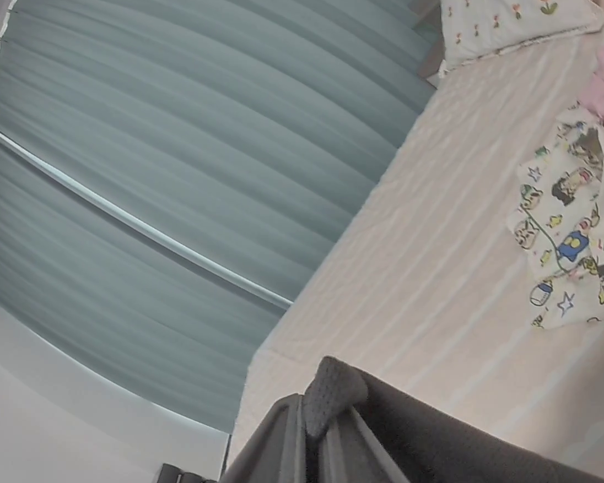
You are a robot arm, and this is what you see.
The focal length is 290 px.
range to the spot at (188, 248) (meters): 1.57
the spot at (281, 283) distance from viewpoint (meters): 1.66
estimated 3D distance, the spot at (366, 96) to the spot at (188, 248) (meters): 1.25
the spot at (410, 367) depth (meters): 0.45
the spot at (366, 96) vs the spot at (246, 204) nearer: spot at (366, 96)
